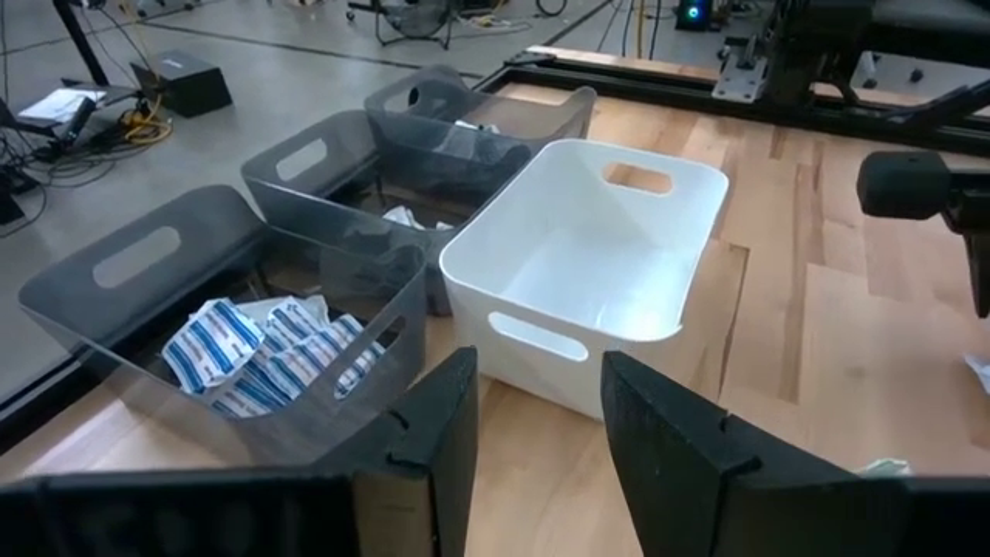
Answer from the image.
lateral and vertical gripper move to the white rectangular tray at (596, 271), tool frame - 6.6 cm right / 7.2 cm down.
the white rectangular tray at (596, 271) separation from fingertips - 29.8 cm.
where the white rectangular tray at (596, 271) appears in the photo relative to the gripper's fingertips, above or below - Above.
